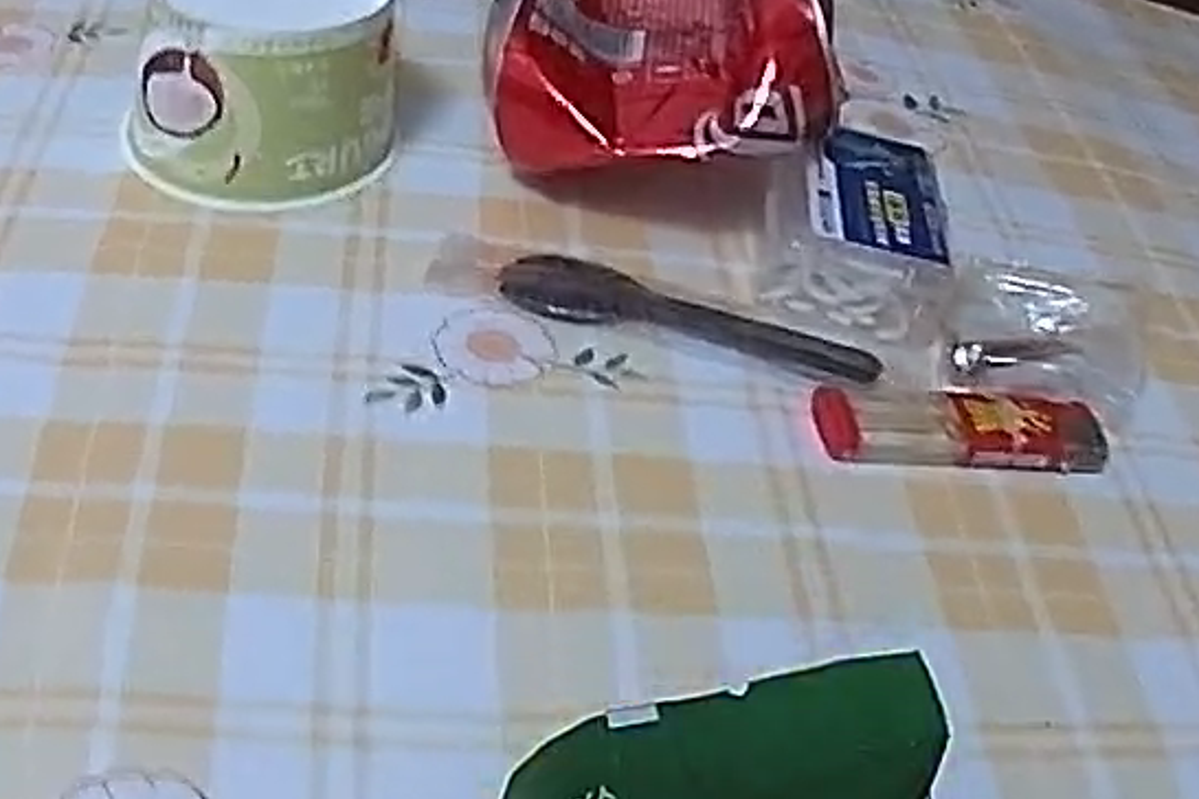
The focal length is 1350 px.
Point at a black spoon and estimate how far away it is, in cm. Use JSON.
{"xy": [554, 284], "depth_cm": 35.4}
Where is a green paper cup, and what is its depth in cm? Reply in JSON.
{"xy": [260, 86], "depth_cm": 32.9}
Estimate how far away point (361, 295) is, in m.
0.339
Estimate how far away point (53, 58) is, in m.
0.382
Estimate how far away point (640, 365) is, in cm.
34.7
